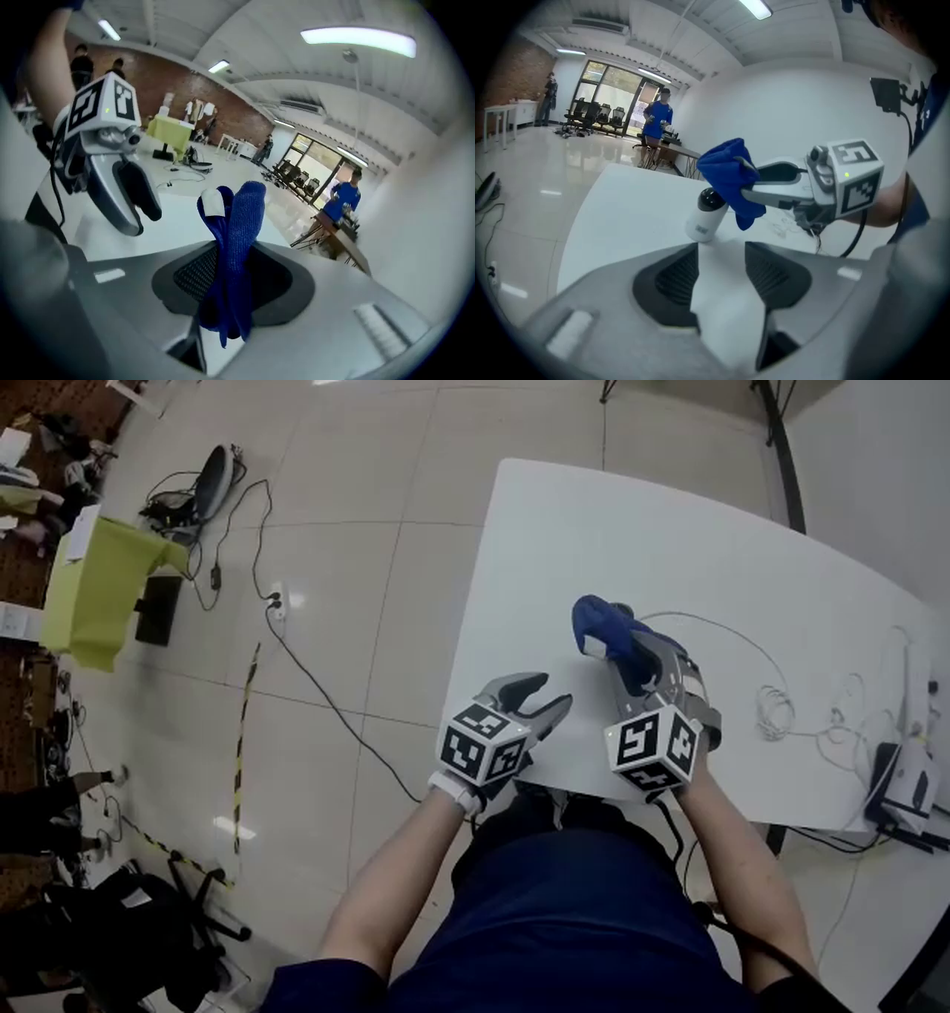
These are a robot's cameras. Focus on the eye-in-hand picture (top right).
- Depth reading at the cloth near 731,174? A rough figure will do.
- 13cm.
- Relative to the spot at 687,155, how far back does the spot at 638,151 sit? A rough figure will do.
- 136cm.
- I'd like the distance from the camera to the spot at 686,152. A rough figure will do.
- 152cm.
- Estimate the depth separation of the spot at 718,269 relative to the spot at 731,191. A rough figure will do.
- 3cm.
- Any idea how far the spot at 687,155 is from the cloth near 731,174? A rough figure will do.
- 145cm.
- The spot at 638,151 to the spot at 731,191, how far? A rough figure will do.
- 370cm.
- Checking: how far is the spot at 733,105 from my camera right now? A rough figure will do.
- 157cm.
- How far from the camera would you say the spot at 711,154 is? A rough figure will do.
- 14cm.
